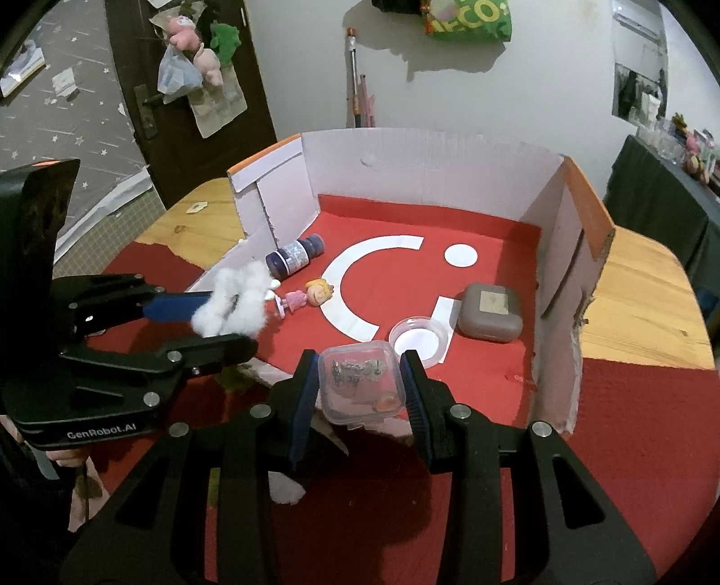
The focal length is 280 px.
What's the camera's distance to the spot at <437, 145> in inches? No need to be exact. Reply in plain English. Answer: That's 9 in.
So how far away from us is the spot at <270, 285> in this picture in inches? No need to be exact. Reply in plain English. Answer: Somewhere near 6 in.
From where the camera is, is the spot at <414, 66> the more distant one compared to the spot at <263, 369>? Answer: Yep
In this photo, does the spot at <336, 278> lie less than 4.3 in from the point the shot was taken from? Answer: Nope
